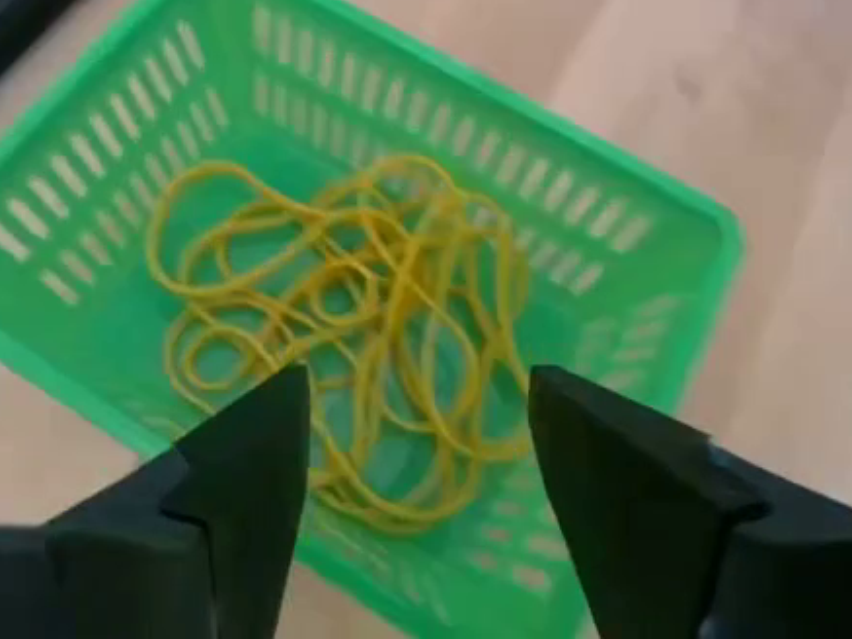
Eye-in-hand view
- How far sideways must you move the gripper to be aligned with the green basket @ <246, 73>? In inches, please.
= 1.7 left
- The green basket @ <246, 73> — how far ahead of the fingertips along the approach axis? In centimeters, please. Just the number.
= 9.6
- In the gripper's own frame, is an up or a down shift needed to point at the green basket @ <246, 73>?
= up
